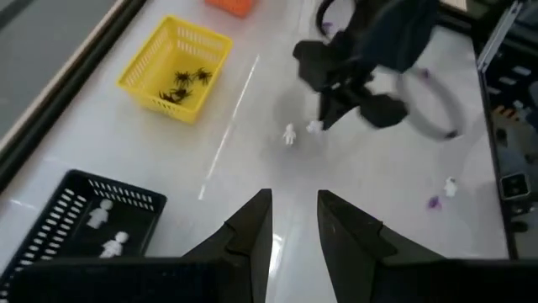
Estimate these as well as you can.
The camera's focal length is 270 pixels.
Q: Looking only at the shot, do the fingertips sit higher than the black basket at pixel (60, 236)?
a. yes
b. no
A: a
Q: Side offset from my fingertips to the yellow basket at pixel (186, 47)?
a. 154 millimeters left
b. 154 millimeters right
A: a
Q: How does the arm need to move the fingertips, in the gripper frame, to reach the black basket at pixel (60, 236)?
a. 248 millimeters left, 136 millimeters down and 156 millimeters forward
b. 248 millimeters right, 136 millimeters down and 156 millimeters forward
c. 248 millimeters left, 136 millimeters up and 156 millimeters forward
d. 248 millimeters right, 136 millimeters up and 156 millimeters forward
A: a
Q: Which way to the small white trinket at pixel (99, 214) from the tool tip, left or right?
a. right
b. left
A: b
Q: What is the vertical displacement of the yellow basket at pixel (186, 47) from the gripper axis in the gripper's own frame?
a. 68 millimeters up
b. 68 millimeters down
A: a
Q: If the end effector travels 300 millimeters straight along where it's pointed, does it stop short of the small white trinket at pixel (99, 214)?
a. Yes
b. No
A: b
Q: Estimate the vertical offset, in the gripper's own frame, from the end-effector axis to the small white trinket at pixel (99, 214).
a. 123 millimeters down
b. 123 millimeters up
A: a
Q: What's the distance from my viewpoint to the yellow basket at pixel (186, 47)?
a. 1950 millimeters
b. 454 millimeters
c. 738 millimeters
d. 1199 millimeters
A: b
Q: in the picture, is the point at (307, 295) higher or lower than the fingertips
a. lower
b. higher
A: a
